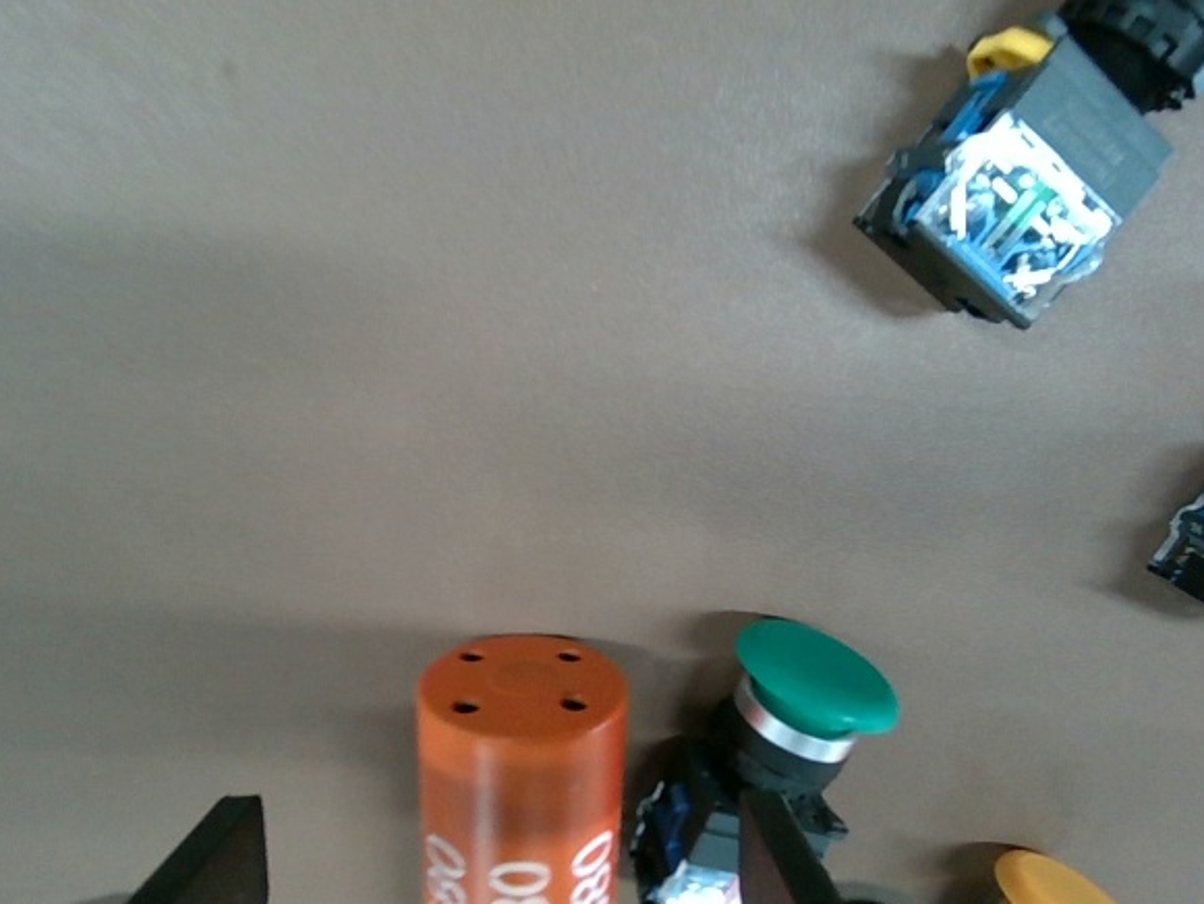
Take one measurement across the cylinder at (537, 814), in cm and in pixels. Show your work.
Physical size ≈ 4.3 cm
Endpoints: (421, 814), (620, 814)
Size in pixels = 620 − 421 = 199 px
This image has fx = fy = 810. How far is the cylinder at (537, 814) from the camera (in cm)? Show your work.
Distance from the camera = focal length × physical size / size in pixels = 810 × 4.3 / 199 = 17.5 cm
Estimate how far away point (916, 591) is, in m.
0.202
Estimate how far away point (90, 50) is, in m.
0.149
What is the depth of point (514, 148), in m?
0.161
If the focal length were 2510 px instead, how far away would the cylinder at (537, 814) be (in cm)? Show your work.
Distance from the camera = focal length × physical size / size in pixels = 2510 × 4.3 / 199 = 54.2 cm
